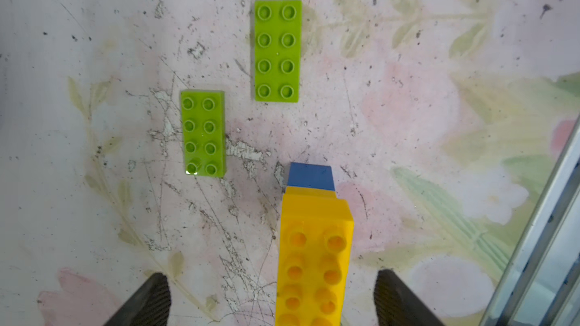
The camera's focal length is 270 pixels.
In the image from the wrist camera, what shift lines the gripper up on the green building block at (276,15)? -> 0.003 meters to the right, 0.072 meters up
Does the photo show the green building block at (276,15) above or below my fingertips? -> above
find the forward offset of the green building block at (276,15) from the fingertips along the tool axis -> ~0.134 meters
